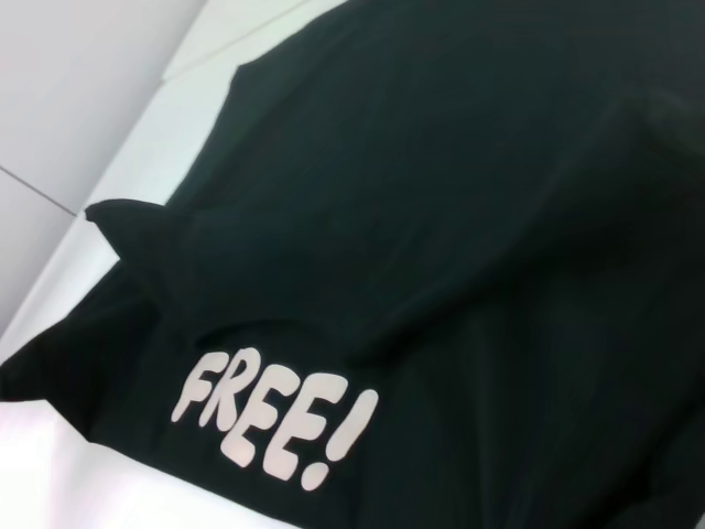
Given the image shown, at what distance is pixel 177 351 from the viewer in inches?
18.57

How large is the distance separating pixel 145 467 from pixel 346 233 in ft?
0.621

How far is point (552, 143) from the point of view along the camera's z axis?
1.071ft

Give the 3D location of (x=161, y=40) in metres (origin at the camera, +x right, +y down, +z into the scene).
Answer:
(-0.302, -0.347, 1.030)

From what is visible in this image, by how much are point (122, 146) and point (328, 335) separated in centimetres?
75.3

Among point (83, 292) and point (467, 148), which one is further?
point (83, 292)

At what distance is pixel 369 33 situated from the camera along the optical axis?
1.779ft

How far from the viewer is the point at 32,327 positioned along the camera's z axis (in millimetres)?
759

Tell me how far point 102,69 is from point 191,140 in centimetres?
33.7

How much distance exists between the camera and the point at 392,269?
1.176 ft

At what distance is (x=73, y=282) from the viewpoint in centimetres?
74.8

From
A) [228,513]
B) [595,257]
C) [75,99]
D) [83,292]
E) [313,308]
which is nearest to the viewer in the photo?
[595,257]

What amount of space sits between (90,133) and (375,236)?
2.389 ft

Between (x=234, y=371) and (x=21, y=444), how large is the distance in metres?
0.292

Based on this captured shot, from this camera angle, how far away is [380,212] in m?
0.391

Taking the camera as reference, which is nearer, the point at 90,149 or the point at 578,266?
the point at 578,266

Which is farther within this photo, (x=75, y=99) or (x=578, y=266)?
(x=75, y=99)

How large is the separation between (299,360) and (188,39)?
78.1 centimetres

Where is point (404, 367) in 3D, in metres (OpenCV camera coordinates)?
(0.021, 0.046, 0.308)

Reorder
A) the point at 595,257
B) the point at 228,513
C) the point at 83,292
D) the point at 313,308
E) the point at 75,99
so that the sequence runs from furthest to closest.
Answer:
1. the point at 75,99
2. the point at 83,292
3. the point at 313,308
4. the point at 228,513
5. the point at 595,257

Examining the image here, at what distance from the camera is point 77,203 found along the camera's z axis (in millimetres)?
962

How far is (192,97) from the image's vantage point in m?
0.824

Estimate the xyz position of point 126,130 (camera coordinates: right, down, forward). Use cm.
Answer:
(-34.7, -20.3, 100.2)
